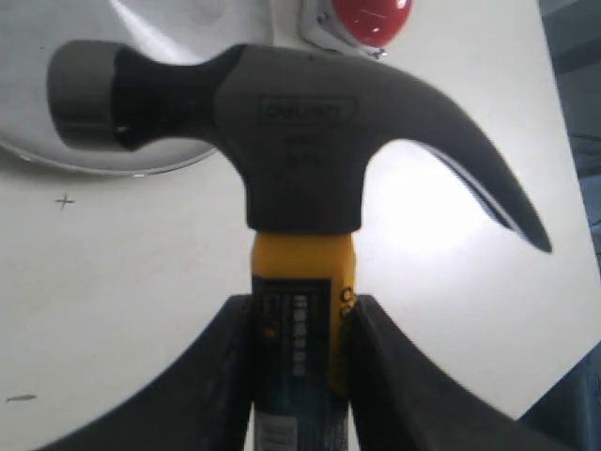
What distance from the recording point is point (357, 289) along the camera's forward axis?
1.324ft

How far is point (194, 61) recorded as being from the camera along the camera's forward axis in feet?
1.119

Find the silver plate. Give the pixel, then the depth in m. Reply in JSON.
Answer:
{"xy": [179, 24], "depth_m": 0.339}

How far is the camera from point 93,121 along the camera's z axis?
0.088 m

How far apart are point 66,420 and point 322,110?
0.252 metres

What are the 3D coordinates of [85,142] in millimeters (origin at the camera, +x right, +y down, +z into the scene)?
(-42, -12, 92)

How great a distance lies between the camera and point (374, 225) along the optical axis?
42.9cm

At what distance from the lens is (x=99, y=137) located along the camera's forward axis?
9.1cm

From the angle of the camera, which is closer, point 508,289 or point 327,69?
point 327,69

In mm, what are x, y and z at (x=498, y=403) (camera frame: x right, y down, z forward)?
(212, 212, 497)

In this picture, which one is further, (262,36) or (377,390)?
(262,36)

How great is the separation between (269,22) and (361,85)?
1.019ft

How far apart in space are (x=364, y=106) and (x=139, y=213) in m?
0.240

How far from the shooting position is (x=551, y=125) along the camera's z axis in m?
0.696

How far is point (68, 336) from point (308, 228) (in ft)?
0.731

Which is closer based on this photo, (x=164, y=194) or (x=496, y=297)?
(x=164, y=194)

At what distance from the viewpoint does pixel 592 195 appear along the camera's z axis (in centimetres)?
178.4

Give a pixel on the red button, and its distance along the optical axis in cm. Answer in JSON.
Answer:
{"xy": [374, 16], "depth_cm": 39.3}

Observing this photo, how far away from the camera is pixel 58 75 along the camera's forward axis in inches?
3.41
